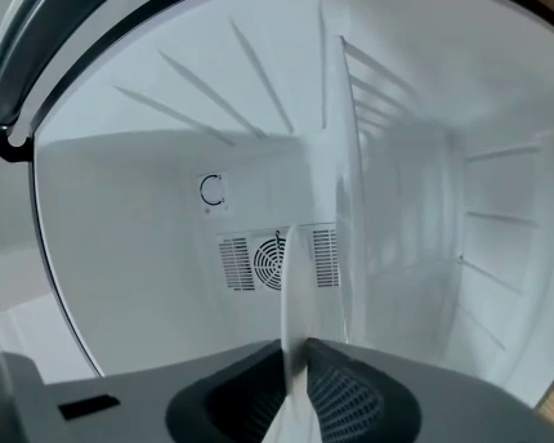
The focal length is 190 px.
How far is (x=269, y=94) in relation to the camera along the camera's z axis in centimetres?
14.3

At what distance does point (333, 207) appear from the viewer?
0.253 m

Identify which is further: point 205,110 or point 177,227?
point 177,227

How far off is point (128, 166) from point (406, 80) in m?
0.276

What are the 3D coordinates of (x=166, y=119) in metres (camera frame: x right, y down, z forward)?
(-0.093, -0.088, 0.149)

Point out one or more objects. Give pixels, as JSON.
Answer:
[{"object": "plate", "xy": [300, 287]}]

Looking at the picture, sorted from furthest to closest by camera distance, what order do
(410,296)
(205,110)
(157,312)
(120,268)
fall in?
1. (410,296)
2. (157,312)
3. (120,268)
4. (205,110)

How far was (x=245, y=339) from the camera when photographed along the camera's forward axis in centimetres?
31.2

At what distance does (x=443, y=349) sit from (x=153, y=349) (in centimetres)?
41.9

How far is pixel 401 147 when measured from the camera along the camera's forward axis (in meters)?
0.218

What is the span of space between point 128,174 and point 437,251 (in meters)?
0.404

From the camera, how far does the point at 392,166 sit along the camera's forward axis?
226 mm

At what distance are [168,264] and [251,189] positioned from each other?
151mm

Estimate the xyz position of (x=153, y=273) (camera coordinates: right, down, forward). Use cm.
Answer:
(-15.2, 6.0, 21.4)

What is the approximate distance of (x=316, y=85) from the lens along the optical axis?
133 millimetres

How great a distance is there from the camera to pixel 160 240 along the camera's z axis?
0.766 feet

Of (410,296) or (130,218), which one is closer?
(130,218)

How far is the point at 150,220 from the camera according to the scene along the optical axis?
22.1 centimetres
